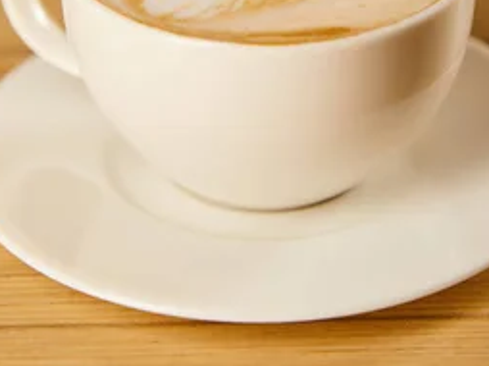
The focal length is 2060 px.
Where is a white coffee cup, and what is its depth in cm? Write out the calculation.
Pixel: (247, 87)
Edge pixels: (16, 29), (432, 114)
Span in pixels = √((432 − 16)² + (114 − 29)²) = 425 px
Real span ≈ 10.4 cm
Depth = focal length × real span ÷ span in pixels = 2060 × 10.4 ÷ 425 = 50.4 cm
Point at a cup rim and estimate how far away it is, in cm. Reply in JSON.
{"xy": [285, 47], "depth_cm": 48.7}
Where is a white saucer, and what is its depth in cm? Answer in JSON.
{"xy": [262, 255], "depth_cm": 50.1}
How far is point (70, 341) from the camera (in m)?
0.48
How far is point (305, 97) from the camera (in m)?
0.49
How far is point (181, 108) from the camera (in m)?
0.50
